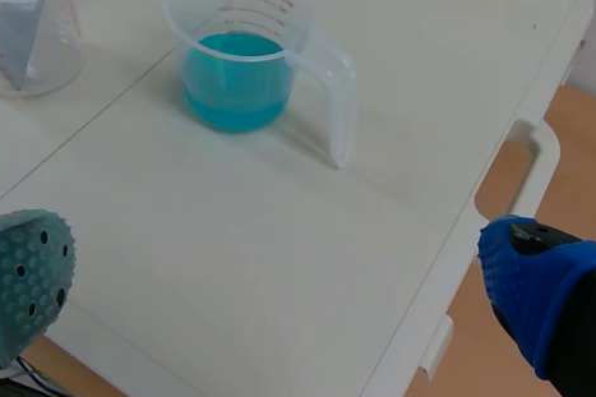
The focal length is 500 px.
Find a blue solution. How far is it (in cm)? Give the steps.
Location: (236, 96)
Endpoints: (181, 82), (291, 82)
Span in the image = 291 − 181 = 110 px
True span ≈ 7.4 cm
Distance from the camera = focal length × true span ÷ span in the image = 500 × 7.4 ÷ 110 = 33.6 cm
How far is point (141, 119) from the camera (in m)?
0.348
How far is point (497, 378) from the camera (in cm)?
50.2
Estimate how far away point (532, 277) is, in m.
0.095
